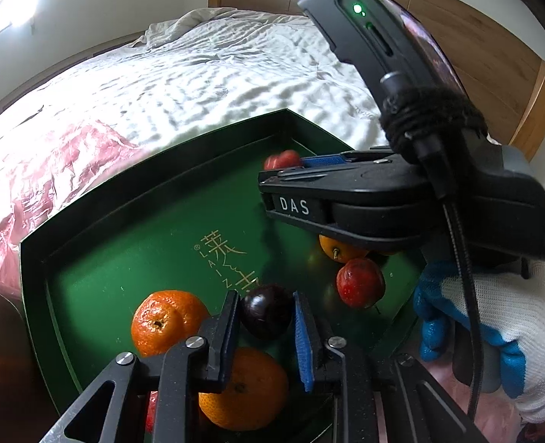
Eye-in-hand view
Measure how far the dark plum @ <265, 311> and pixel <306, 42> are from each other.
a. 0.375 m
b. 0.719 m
b. 0.719 m
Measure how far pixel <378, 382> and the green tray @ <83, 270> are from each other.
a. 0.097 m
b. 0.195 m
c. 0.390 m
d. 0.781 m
b. 0.195 m
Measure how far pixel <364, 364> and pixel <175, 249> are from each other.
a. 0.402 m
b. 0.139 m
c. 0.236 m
b. 0.139 m
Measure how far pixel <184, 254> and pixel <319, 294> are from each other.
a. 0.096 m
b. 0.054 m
a. 0.096 m
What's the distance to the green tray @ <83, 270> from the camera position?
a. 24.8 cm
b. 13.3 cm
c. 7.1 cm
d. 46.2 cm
b. 13.3 cm
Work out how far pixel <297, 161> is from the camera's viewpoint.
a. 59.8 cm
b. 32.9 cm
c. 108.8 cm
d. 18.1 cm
d. 18.1 cm
